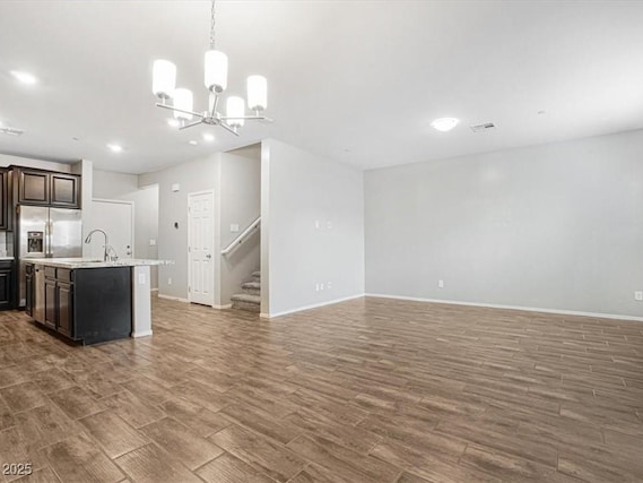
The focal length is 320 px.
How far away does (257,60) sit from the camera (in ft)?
9.59

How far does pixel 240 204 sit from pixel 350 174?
2454 mm

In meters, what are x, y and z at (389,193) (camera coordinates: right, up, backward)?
(1.49, 1.04, -7.04)

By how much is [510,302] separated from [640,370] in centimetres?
283

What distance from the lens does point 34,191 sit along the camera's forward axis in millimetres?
5968

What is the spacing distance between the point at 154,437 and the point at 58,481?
441mm

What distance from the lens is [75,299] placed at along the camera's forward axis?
145 inches

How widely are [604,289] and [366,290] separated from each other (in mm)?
4174

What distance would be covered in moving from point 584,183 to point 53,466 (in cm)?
671

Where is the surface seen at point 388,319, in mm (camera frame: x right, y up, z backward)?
(1025, -1190, -4916)

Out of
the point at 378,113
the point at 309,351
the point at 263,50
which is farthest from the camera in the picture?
the point at 378,113

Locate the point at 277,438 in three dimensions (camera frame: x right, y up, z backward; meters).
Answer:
(-0.26, -1.15, -1.90)

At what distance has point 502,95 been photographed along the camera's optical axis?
11.7 ft

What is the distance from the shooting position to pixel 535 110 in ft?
13.0

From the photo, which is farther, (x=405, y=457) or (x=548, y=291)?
(x=548, y=291)

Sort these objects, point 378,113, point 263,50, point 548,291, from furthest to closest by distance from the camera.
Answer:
point 548,291 → point 378,113 → point 263,50

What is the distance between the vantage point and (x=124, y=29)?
254 cm

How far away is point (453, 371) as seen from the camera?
285cm

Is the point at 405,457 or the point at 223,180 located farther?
the point at 223,180

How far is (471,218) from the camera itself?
598 centimetres

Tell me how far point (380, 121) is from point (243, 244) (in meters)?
3.53

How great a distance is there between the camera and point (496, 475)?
156 centimetres
